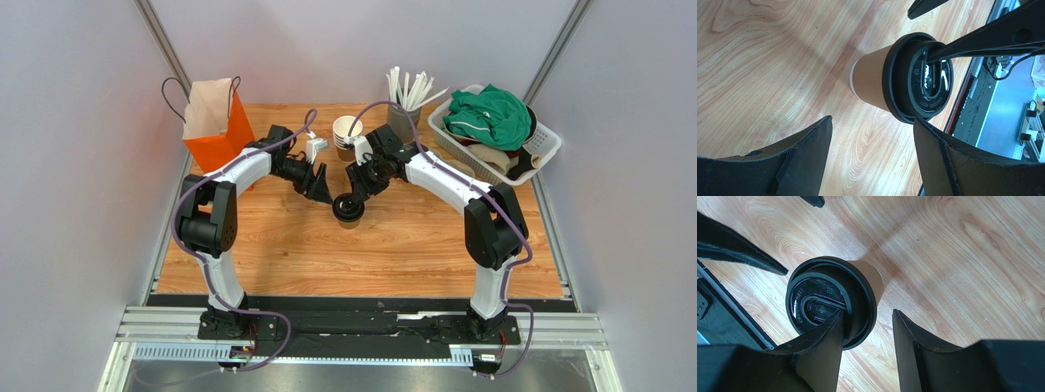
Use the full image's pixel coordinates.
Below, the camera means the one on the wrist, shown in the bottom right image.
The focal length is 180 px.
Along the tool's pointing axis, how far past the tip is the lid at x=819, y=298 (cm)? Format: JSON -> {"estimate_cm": 0.6}
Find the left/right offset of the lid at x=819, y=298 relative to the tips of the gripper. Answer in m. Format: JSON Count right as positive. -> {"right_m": -0.040}
